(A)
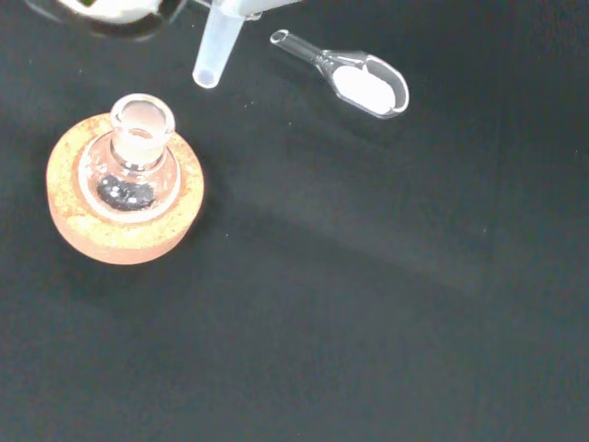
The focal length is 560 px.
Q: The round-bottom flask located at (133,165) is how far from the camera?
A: 26.7 centimeters
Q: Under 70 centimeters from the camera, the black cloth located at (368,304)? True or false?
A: true
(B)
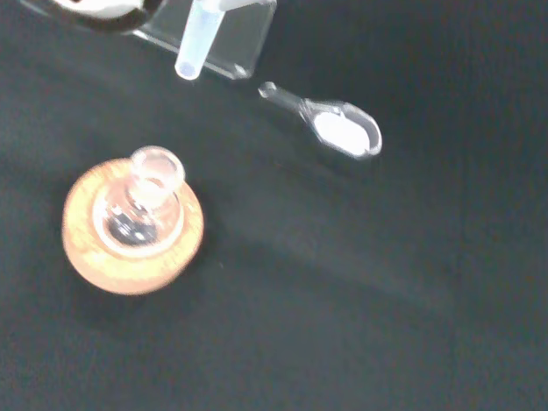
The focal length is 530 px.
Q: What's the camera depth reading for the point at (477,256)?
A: 44.5 centimeters
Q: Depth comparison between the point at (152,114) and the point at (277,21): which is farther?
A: the point at (277,21)
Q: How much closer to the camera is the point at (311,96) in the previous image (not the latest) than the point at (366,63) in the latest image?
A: 9.1 centimeters
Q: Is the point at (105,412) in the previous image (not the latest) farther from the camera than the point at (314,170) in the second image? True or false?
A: false
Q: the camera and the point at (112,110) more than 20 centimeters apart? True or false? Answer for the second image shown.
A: true
